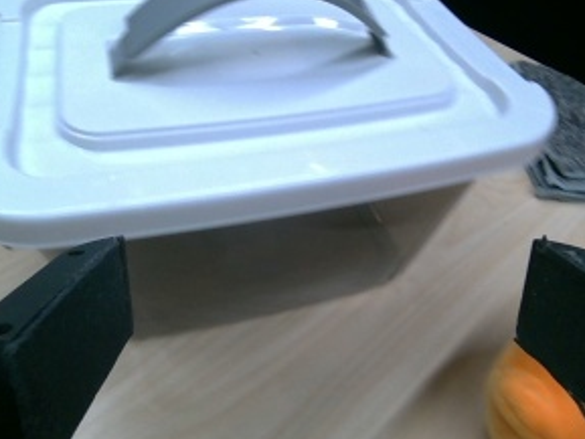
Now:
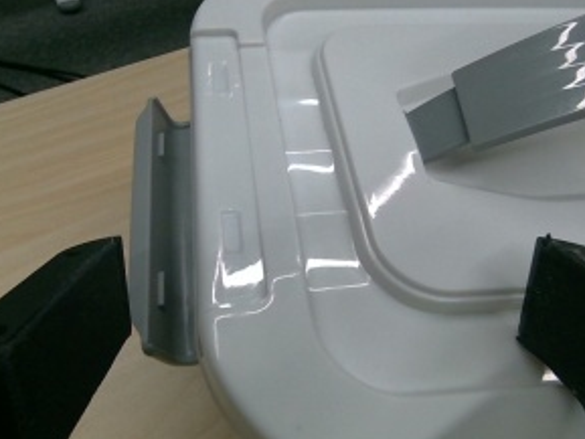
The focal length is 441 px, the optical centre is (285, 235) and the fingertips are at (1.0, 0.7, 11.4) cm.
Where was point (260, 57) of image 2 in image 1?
[14, 27]
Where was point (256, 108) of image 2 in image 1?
[6, 58]
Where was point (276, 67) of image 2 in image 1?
[32, 35]
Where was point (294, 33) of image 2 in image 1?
[49, 16]
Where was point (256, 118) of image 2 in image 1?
[5, 63]
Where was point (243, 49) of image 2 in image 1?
[3, 23]
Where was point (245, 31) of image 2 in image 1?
[6, 12]
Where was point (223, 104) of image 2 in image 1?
out of view
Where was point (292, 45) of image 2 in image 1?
[46, 23]
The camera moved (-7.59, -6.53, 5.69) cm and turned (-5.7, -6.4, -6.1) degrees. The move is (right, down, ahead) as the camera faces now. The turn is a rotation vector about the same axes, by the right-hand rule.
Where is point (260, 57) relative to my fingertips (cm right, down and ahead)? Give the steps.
Match in image 1: (14, 27)
Lens distortion: small
Without the rotation = (14, 27) rotated by (5.7, 6.4, 6.1) degrees = (90, -41)
Disparity in x = 90 − 260 = -170 px
Pixels from centre = 90 − 285 = -195 px
Depth = (focal length × move right − pixels from centre × move ahead) / disparity = (441 × (-7.59) − (-195) × 5.69) / (-170) = (-3347.19 − (-1109.55)) / (-170) = -2237.64 / (-170) = 13.2 cm
Right of the camera = (x − centre x) × depth / focal length = (260 − 285) × 13.2 / 441 = -0.7 cm
Down from the camera = (y − centre y) × depth / focal length = (57 − 235) × 13.2 / 441 = -5.3 cm
From the fingertips = (right, down, depth) − fingertips = (-0.7, -5.3, 13.2) − (1.0, 0.7, 11.4) = (-1.7, -6.0, 1.8) cm
Would the fingertips close on that exact spot? no
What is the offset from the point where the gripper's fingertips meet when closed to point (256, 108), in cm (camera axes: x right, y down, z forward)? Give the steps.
Match in image 1: (6, 58)
Lens distortion: small
Without the rotation = (6, 58) rotated by (5.7, 6.4, 6.1) degrees = (81, -9)
Disparity in x = 81 − 256 = -175 px
Pixels from centre = 81 − 285 = -204 px
Depth = (focal length × move right − pixels from centre × move ahead) / disparity = (441 × (-7.59) − (-204) × 5.69) / (-175) = (-3347.19 − (-1160.76)) / (-175) = -2186.43 / (-175) = 12.5 cm
Right of the camera = (x − centre x) × depth / focal length = (256 − 285) × 12.5 / 441 = -0.8 cm
Down from the camera = (y − centre y) × depth / focal length = (108 − 235) × 12.5 / 441 = -3.6 cm
From the fingertips = (right, down, depth) − fingertips = (-0.8, -3.6, 12.5) − (1.0, 0.7, 11.4) = (-1.8, -4.3, 1.1) cm
Would the fingertips close on that exact spot? no
